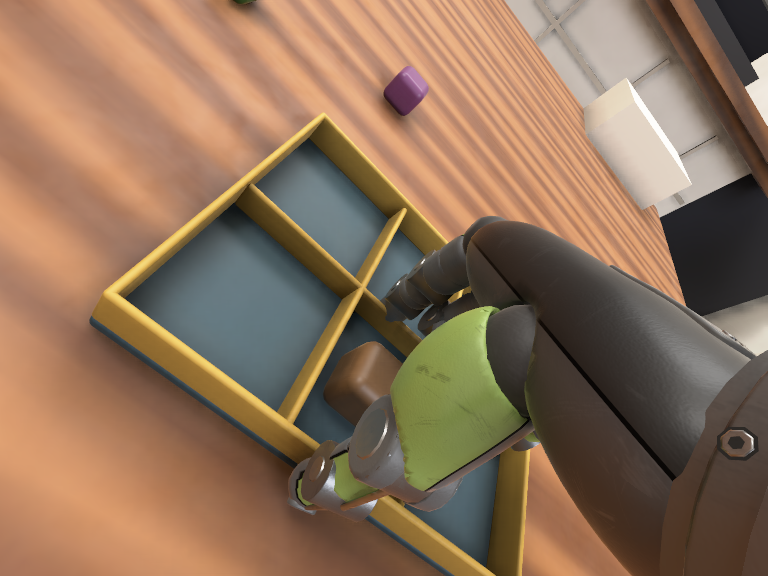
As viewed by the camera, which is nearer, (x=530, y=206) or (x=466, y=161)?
(x=466, y=161)

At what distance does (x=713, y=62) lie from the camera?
35.27 inches

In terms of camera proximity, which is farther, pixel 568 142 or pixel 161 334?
pixel 568 142

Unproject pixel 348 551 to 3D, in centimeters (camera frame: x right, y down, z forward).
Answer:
(-1.3, 9.8, 15.7)

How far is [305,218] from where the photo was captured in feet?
0.678

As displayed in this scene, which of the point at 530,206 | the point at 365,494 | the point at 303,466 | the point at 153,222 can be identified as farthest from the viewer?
the point at 530,206

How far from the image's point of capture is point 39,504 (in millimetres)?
109

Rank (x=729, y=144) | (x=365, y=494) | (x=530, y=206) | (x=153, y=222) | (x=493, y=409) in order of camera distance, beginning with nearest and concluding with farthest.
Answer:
(x=493, y=409) → (x=365, y=494) → (x=153, y=222) → (x=530, y=206) → (x=729, y=144)

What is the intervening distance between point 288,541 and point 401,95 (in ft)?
0.955

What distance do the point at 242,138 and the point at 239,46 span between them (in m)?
0.069

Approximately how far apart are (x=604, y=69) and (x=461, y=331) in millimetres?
1232

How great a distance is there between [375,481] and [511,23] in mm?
890

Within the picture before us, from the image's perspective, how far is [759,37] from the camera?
40.97 inches

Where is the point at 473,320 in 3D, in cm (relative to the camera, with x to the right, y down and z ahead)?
(2.0, 0.7, 9.3)

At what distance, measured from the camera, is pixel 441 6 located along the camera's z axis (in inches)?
20.82

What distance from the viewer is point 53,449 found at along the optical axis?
0.115 meters

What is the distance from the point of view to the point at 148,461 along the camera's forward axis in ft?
0.420

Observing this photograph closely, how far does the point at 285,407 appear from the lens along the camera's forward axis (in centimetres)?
15.0

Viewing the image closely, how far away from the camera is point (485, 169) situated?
1.311 ft

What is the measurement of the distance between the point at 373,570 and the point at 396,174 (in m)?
0.227

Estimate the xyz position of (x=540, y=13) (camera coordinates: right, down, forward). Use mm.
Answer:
(378, -663, 1023)

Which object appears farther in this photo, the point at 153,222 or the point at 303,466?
the point at 153,222

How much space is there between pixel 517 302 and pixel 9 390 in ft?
0.442
